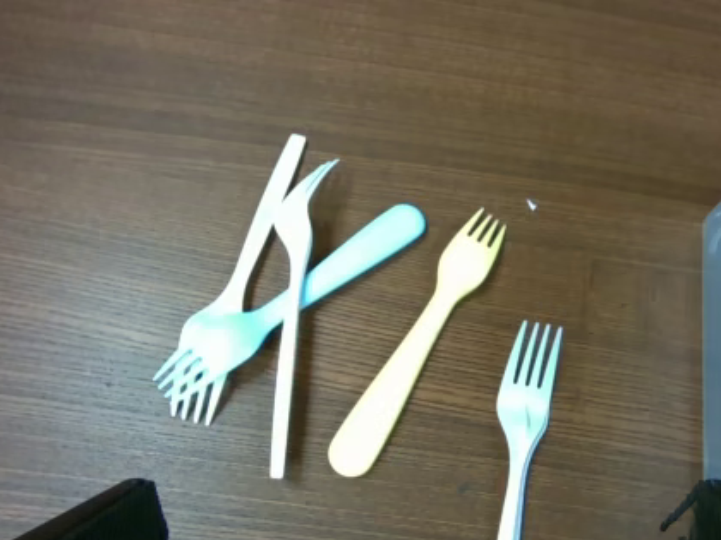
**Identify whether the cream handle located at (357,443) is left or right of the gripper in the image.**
For the cream handle located at (357,443), it's left.

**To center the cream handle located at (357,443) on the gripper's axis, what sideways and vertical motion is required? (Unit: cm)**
The gripper should go 3.4 centimeters left and 10.2 centimeters down.

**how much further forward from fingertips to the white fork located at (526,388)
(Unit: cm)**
16.6 centimeters forward.

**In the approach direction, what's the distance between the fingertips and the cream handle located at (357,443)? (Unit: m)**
About 0.140 meters, forward only.

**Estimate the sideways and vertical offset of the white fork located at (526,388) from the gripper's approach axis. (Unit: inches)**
Aligning the claw with the white fork located at (526,388) in the end effector's frame takes 1.9 inches right and 3.4 inches down.

